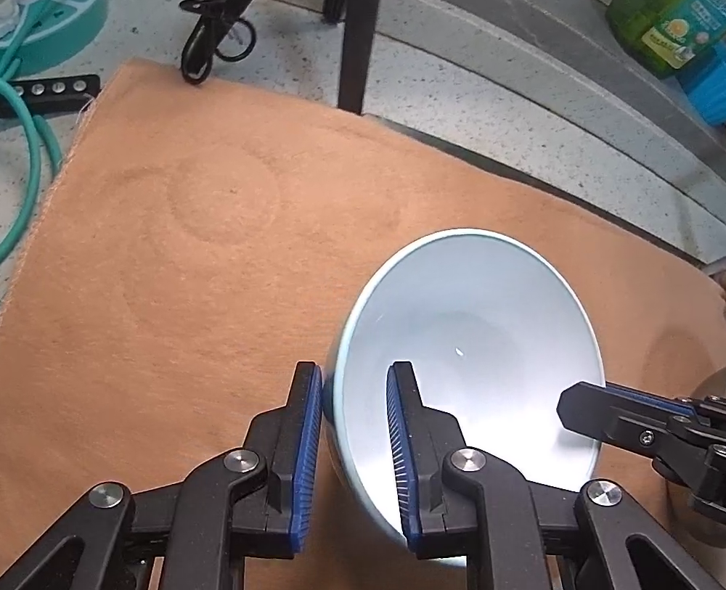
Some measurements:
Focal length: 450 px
Depth estimate for the spot at pixel (325, 105), please. No need to be exact.

Roughly 23 centimetres

How far is the tan cloth mat seen at (189, 286) from where the picture was taken? No need to be exact.

Roughly 18 centimetres

If you measured straight from the spot at pixel (303, 93) to the spot at pixel (210, 366) with a ruler, what would you get? No need to be exact.

Roughly 20 centimetres

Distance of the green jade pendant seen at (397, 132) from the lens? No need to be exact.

Not in frame

Locate a pale blue bowl and estimate the distance from the camera (centimeters).

(472, 329), 17 centimetres

